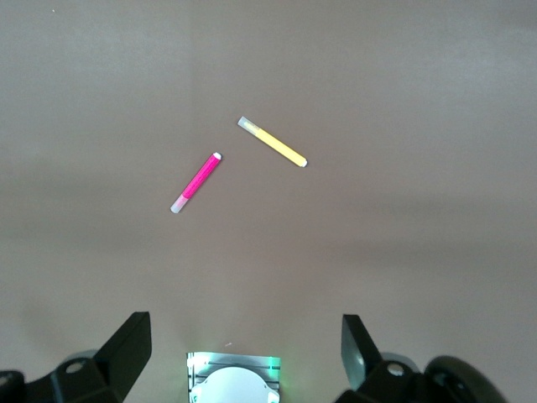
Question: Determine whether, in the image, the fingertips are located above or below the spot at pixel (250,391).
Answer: Above.

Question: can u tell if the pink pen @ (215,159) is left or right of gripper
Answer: Left.

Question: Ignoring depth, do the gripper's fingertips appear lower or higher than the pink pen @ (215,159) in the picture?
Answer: Lower.

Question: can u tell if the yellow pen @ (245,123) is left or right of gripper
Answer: Left.

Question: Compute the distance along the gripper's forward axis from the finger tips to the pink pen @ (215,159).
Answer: 40.7 cm.

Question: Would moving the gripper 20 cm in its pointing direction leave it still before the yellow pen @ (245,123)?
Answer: Yes.

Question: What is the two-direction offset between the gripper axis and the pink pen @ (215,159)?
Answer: Left: 8.0 cm, up: 8.8 cm.

